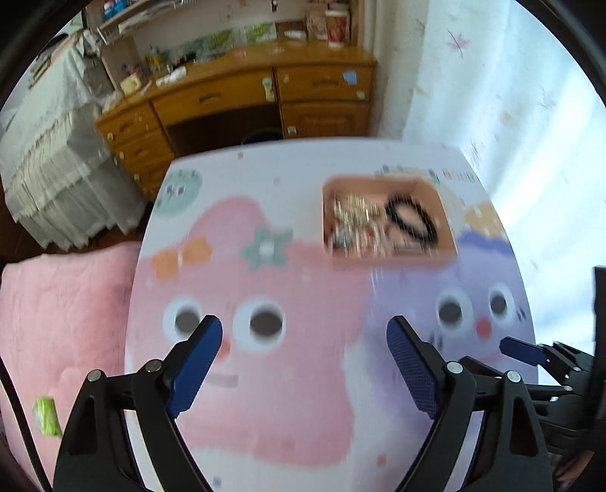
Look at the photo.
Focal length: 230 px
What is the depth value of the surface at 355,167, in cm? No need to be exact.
Approximately 39 cm.
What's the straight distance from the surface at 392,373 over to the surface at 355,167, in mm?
Somewhere around 335 mm.
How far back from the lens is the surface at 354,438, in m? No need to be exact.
Roughly 0.21 m.
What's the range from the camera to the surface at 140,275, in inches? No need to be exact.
That's 13 in.
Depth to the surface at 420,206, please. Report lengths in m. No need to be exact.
Its depth is about 0.33 m.
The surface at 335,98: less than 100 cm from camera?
Yes
